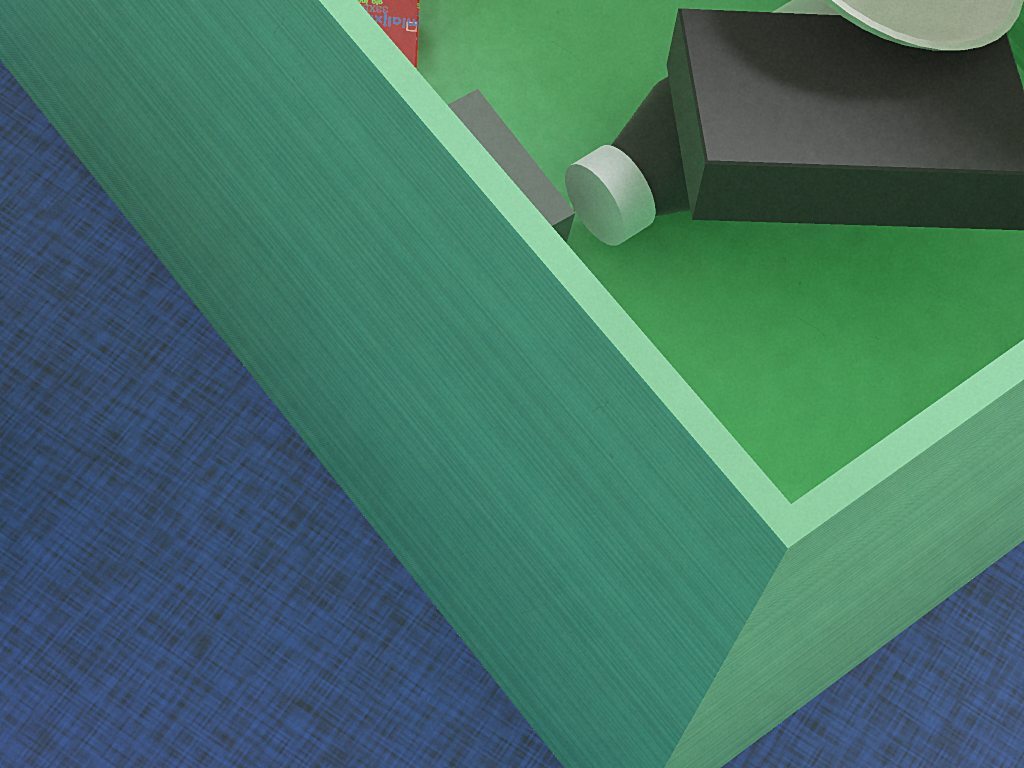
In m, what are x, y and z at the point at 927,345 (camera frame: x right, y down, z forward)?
(0.137, -0.013, 0.851)

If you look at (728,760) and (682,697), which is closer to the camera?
(682,697)

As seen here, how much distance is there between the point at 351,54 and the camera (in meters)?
0.620

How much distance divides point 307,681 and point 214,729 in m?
0.032

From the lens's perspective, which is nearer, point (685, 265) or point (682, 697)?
point (682, 697)

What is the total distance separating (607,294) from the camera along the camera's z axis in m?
0.592

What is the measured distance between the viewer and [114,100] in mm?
784

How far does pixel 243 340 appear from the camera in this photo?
80.5 centimetres

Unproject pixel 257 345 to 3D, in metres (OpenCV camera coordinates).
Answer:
(-0.079, -0.012, 0.797)

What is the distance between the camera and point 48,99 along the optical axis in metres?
0.838

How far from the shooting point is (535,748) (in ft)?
2.535

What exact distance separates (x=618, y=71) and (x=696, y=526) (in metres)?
0.315

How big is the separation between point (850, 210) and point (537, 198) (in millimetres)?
96

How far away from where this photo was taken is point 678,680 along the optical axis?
0.661m

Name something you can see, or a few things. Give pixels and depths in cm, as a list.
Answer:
- box (843, 124): 78.6 cm

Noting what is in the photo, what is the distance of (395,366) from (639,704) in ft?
0.373

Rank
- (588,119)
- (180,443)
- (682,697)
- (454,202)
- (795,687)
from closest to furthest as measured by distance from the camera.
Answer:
1. (454,202)
2. (682,697)
3. (795,687)
4. (180,443)
5. (588,119)

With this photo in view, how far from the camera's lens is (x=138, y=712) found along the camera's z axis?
0.762 meters
